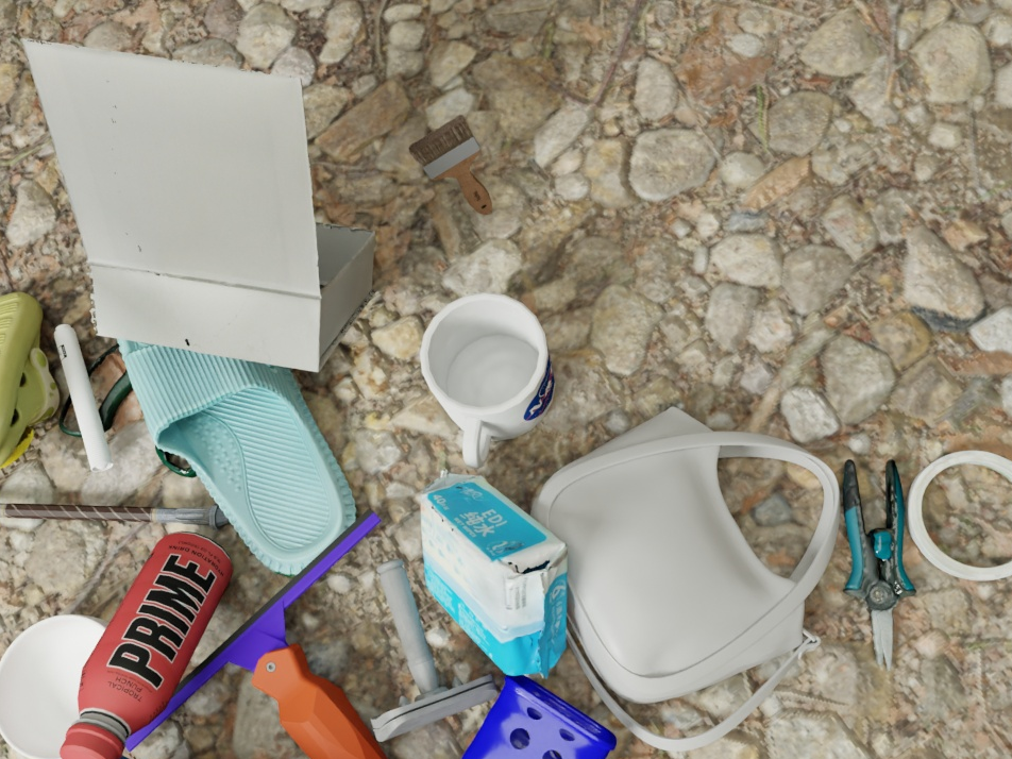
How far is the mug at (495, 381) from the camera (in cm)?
73.2
